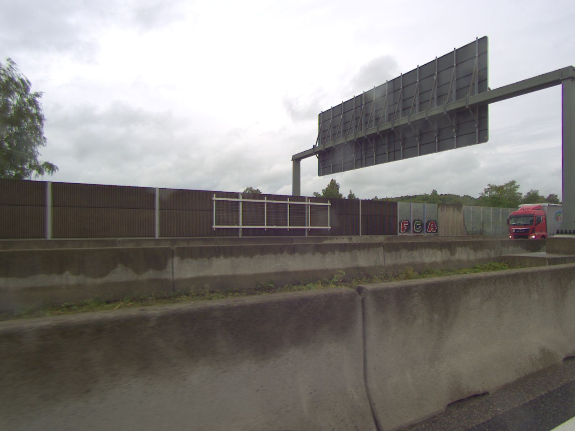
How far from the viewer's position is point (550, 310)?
4027mm

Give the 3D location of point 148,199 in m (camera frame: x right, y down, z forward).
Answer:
(-9.16, -1.02, 23.45)

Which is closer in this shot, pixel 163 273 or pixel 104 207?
pixel 163 273

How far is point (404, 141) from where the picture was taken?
830 inches

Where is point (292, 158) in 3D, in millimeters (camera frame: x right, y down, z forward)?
(442, -4779, 30721)

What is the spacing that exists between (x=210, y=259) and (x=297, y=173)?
77.4ft

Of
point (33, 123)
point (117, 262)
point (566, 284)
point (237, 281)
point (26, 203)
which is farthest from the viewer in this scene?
point (33, 123)

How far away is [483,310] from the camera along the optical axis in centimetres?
346

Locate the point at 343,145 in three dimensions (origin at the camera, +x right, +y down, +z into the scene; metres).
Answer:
(4.12, -4.94, 25.96)

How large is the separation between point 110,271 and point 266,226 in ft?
70.1

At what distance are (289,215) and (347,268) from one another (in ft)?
64.3

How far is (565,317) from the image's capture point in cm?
430

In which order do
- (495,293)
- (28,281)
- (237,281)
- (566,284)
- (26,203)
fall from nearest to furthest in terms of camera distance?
(495,293), (566,284), (28,281), (237,281), (26,203)

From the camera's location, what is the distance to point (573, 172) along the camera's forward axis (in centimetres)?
1366

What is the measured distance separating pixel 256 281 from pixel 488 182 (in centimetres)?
6342

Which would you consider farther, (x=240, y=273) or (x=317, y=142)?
(x=317, y=142)

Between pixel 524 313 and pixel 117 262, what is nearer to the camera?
pixel 524 313

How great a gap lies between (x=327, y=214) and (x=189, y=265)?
943 inches

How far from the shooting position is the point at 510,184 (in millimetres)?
58214

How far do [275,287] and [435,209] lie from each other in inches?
1347

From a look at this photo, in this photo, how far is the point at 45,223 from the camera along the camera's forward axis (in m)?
20.6

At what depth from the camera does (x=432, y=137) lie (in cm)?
1953

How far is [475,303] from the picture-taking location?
11.1 ft
